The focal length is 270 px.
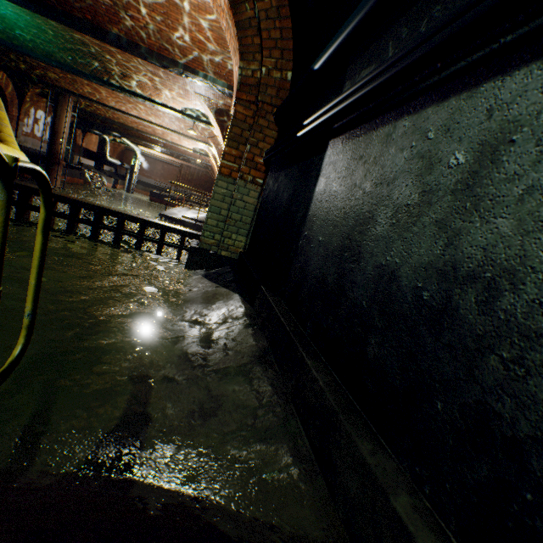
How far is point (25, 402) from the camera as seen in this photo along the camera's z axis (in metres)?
1.28

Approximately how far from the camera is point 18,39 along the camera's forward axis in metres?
10.1

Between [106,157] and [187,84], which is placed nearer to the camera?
[187,84]

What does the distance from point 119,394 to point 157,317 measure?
0.99 metres

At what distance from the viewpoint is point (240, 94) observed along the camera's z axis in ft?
11.9

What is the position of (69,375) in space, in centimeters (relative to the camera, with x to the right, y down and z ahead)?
(-112, 58, 151)

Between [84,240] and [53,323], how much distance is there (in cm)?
224

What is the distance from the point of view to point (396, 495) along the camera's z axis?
0.71 meters

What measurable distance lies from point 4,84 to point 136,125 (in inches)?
295

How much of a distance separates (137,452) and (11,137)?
696 cm

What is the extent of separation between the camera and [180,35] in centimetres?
666

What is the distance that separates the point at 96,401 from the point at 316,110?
2668 millimetres

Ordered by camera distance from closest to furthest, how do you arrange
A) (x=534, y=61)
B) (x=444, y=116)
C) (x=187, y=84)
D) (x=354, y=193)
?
1. (x=534, y=61)
2. (x=444, y=116)
3. (x=354, y=193)
4. (x=187, y=84)

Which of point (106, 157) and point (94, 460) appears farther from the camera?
point (106, 157)

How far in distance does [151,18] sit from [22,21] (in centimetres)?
647

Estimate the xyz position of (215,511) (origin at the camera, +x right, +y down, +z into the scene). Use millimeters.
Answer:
(-175, 754, 854)

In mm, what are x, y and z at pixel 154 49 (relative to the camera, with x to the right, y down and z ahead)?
(-3157, -6004, 7348)

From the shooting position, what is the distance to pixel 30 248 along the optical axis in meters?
3.54

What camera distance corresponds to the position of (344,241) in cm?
145

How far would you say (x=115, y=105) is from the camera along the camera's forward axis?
1545 cm

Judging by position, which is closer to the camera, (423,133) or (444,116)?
(444,116)

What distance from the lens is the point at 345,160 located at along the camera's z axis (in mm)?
1657

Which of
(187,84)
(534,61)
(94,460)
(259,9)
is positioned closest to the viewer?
(534,61)
